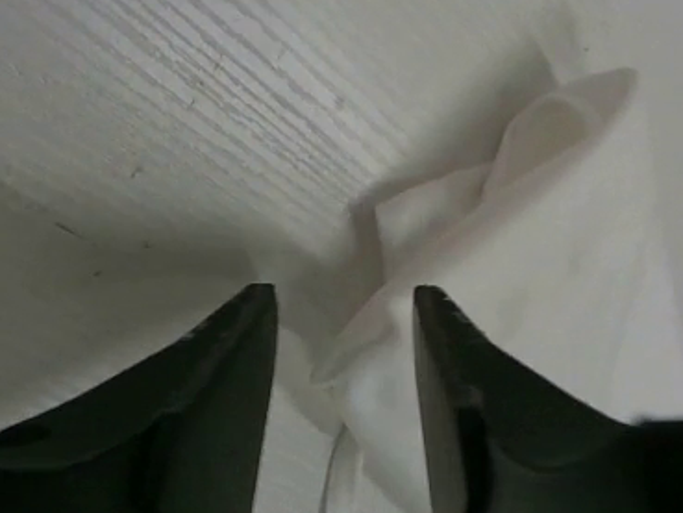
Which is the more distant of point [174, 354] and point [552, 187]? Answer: Point [552, 187]
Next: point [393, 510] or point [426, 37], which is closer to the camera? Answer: Point [426, 37]
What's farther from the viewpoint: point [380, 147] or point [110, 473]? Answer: Point [380, 147]
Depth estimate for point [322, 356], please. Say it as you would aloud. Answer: Eighteen centimetres
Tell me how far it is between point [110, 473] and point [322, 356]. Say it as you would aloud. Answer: Twelve centimetres
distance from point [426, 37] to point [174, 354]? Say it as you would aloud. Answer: Ten centimetres
